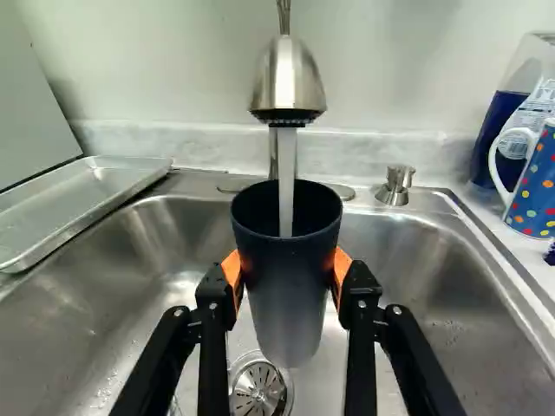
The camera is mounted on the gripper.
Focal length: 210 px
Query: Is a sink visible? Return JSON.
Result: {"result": true}
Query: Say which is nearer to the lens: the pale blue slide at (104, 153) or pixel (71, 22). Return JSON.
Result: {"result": null}
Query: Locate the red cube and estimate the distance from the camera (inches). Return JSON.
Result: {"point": null, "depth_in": null}
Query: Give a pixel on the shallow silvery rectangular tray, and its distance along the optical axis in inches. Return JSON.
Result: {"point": [74, 204], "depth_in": 13.8}
